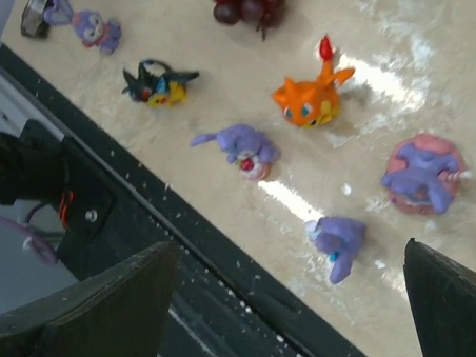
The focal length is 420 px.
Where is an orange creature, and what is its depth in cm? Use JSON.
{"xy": [310, 102], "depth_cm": 32.6}
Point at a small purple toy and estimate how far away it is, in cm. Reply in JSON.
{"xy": [338, 236], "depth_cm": 31.0}
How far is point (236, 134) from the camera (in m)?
0.34
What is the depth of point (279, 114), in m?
0.40
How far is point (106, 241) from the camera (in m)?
0.48
